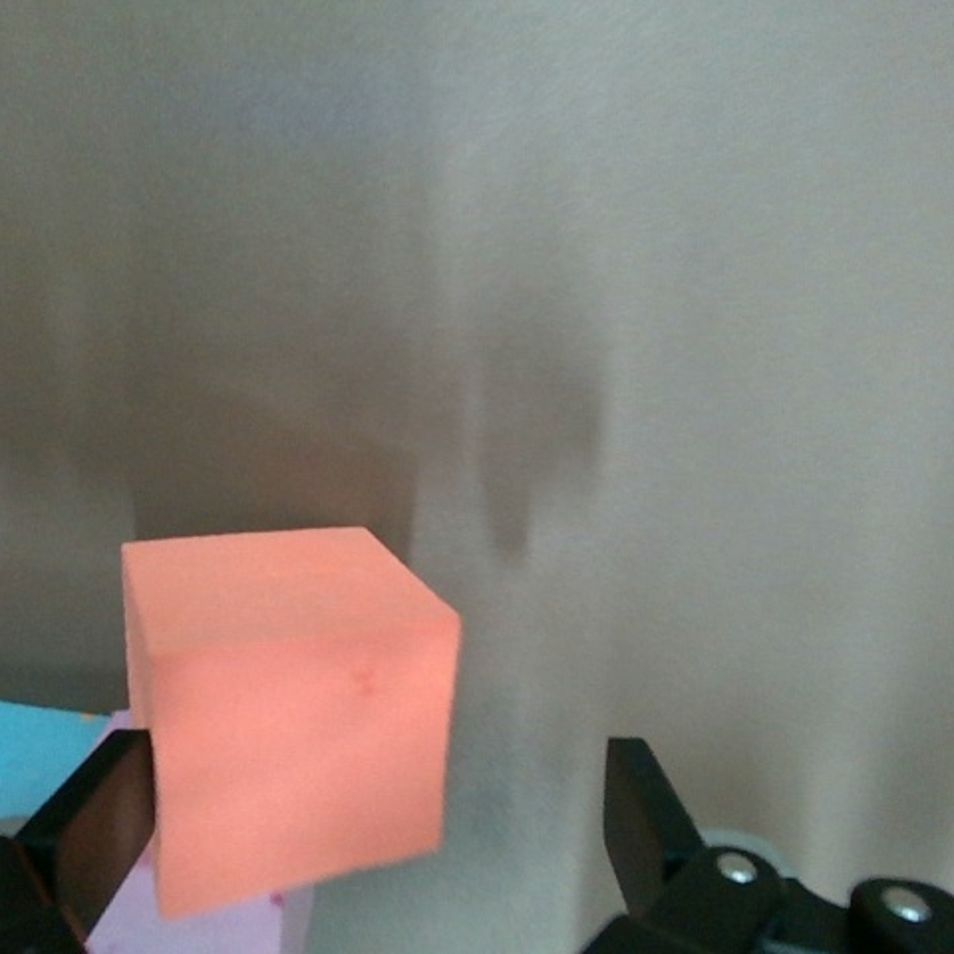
**is the orange-red block thinner than 100 mm across
Reply YES or NO.**
YES.

**Tell me the distance from the camera to the orange-red block. No need to be exact. Answer in a sentence.**
The distance from the camera to the orange-red block is 152 mm.

